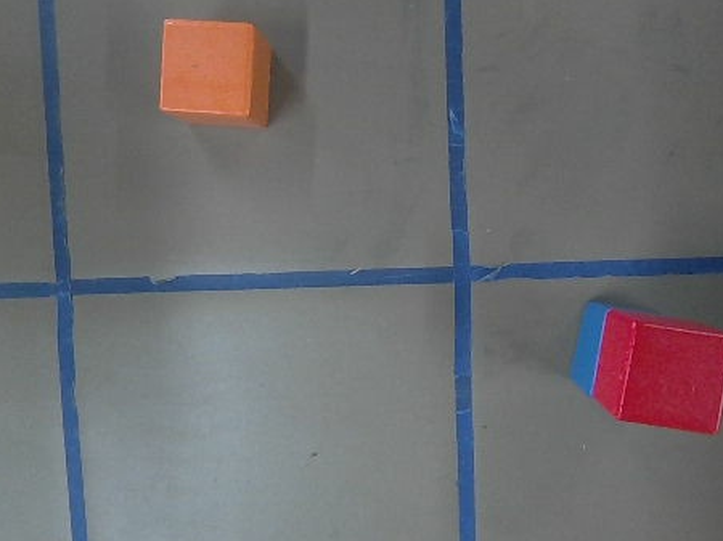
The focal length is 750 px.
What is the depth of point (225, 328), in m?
0.459
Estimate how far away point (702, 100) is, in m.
0.432
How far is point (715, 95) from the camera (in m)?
0.432
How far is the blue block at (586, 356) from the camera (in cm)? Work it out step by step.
True size ≈ 4.9 cm
Opposite edges: (580, 387), (599, 303)
Size in pixels = √((599 - 580)² + (387 - 303)²) = 86 px
Distance = focal length × true size / size in pixels = 750 × 4.9 / 86 = 42.7 cm
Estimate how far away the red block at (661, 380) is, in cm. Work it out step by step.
True size ≈ 5.0 cm
Opposite edges: (654, 424), (673, 319)
Size in pixels = √((673 - 654)² + (424 - 319)²) = 107 px
Distance = focal length × true size / size in pixels = 750 × 5.0 / 107 = 35.0 cm
